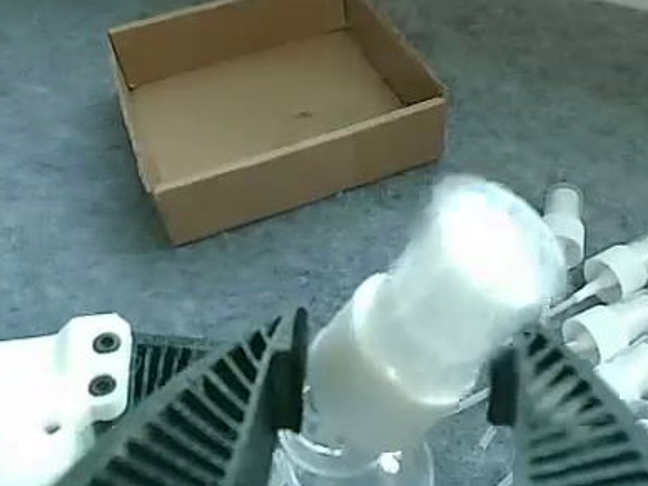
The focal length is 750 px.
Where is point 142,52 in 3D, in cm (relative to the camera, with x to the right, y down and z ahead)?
(-10.9, -11.5, 45.4)

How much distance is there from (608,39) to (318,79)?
0.184m

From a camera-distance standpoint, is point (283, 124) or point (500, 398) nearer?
point (500, 398)

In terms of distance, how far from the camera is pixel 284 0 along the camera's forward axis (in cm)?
46.3

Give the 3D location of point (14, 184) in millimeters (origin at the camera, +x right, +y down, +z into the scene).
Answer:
(-170, -33, 426)

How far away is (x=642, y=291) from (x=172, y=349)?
22.3 centimetres

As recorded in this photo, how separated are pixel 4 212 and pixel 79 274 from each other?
6.8cm

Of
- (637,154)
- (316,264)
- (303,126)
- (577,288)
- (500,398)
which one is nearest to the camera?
(500,398)

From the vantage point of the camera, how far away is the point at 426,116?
0.374 m

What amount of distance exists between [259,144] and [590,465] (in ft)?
1.147

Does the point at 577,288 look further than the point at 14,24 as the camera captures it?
No

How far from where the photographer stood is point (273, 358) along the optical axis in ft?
0.373

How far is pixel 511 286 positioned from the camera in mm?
100

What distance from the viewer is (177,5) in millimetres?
532

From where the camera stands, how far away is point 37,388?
15.5 centimetres

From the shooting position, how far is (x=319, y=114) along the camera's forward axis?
435 millimetres

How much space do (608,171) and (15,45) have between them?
0.393 meters

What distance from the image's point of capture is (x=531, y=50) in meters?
0.456

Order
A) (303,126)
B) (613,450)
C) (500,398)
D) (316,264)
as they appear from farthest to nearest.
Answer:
(303,126)
(316,264)
(500,398)
(613,450)

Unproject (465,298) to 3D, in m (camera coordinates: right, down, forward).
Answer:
(0.019, 0.007, 0.100)

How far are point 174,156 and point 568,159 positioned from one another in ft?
0.709

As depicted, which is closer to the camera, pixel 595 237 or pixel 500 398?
pixel 500 398

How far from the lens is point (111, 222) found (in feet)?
1.306
